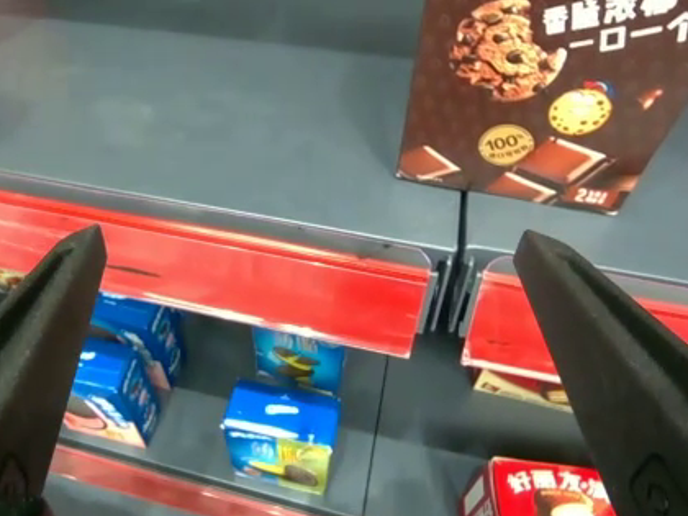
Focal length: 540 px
Any idea how far pixel [405, 262] is from pixel [146, 346], in cm? No need to be exact. Number only.
39
Work out whether the cookie box near [557, 82] or pixel [434, 382] is the more distant one. Not visible? Then just say n/a.
pixel [434, 382]
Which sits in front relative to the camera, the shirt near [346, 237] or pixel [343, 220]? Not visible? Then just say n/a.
n/a
